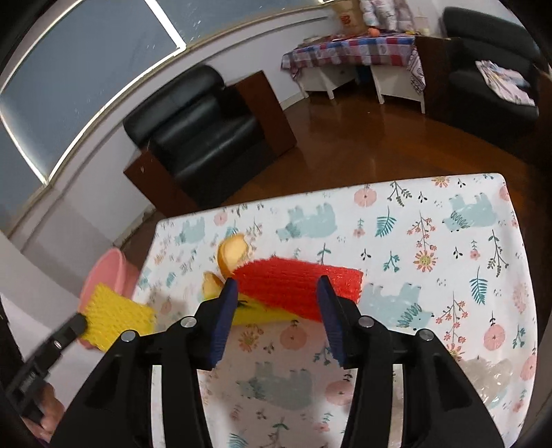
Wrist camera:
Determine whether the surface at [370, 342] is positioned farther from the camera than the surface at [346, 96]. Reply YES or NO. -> NO
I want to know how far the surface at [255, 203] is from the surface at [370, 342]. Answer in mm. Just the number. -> 217
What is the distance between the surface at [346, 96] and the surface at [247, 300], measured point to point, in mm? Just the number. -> 1932
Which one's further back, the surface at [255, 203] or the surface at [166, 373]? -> surface at [255, 203]
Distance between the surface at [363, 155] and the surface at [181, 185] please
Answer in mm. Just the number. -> 942
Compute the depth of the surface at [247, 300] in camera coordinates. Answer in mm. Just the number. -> 151
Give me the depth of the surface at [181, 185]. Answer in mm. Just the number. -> 1000
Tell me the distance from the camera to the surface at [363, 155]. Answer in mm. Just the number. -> 990
